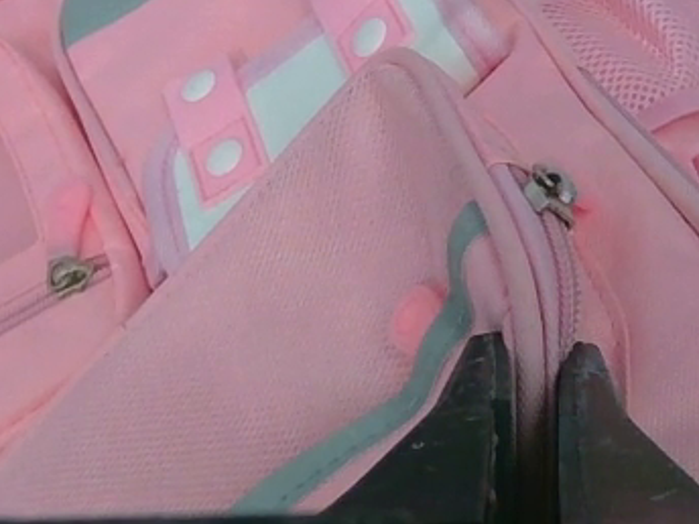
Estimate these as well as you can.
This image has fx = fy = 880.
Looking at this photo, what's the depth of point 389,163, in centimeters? approx. 18.5 cm
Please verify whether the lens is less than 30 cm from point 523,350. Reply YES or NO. YES
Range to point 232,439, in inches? approx. 7.6 in
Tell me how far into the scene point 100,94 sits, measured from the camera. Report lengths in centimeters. approx. 33.7 cm
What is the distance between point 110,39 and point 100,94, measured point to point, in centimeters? approx. 2.2 cm
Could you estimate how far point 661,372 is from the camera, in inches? approx. 5.8 in
